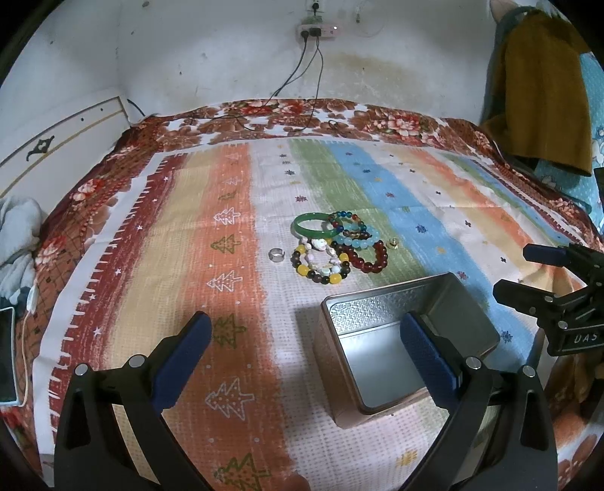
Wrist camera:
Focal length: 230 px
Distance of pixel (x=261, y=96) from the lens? 90.2 centimeters
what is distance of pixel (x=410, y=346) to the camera 9.4 centimeters
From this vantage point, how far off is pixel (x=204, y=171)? 48.7 centimeters
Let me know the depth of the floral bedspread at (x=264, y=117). 82.5 centimeters
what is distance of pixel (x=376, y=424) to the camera 14.8 centimeters
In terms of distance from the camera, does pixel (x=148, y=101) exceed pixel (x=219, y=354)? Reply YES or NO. YES
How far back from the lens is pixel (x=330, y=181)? 47.6 centimeters
